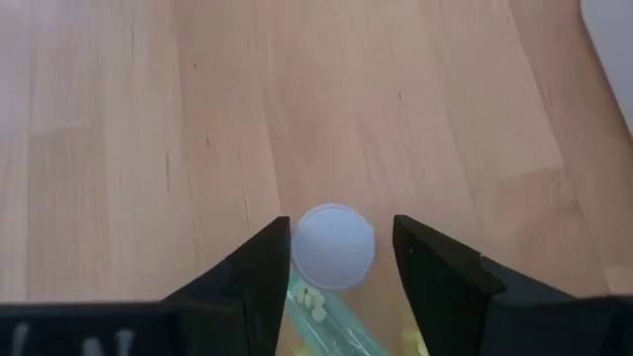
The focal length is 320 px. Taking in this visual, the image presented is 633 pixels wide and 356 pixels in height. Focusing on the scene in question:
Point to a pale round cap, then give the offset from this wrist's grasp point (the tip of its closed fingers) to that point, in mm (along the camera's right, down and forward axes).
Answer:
(334, 246), offset (-5, 1, -17)

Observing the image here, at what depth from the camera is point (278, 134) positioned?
0.166 meters

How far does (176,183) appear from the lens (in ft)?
0.542

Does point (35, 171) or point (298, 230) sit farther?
point (35, 171)

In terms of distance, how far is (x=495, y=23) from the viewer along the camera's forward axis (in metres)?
0.170

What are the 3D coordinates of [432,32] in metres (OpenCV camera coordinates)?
(0.063, -0.078, 0.172)

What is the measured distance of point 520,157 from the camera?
153mm

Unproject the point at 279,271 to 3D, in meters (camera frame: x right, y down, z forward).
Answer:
(-0.010, 0.025, 0.085)

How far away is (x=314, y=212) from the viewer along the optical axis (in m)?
0.096

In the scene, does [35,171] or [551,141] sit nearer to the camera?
[551,141]

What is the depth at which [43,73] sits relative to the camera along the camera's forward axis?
0.189 m

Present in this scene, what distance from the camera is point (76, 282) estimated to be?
0.158 meters

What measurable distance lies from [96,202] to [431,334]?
0.171 meters

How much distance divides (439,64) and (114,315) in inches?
6.91

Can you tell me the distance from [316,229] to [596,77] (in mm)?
167

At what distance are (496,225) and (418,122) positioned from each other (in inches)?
2.40

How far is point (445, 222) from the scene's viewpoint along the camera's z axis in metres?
0.149

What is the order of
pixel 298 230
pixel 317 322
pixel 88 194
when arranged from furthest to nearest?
pixel 88 194 → pixel 317 322 → pixel 298 230
